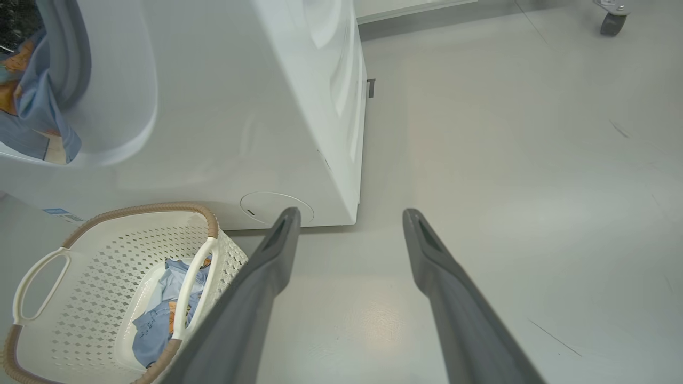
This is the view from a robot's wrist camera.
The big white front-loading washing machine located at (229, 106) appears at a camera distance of 23.5 cm.
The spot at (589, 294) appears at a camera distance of 30.5 cm.
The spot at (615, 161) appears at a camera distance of 39.1 cm.
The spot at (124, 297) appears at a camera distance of 43.4 cm.
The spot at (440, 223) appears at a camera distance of 40.7 cm.
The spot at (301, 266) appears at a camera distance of 42.0 cm.
